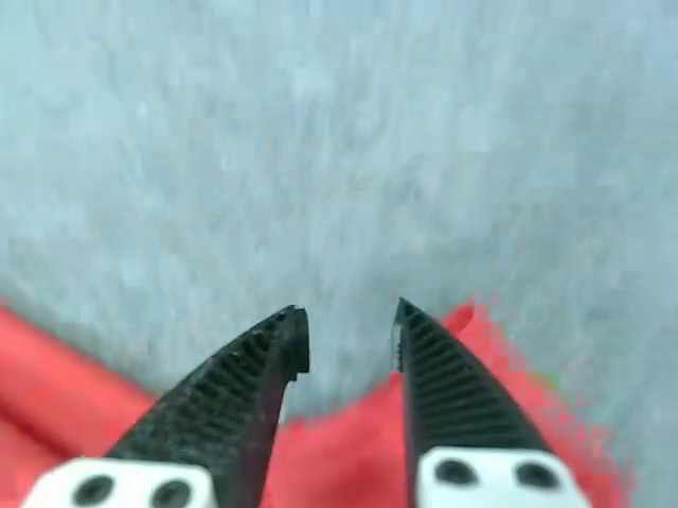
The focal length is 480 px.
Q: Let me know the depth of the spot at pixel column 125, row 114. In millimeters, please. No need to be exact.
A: 183 mm.
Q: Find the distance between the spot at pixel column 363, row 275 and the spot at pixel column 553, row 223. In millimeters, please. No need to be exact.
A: 77 mm.
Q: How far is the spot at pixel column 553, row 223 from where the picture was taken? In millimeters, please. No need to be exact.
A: 187 mm.
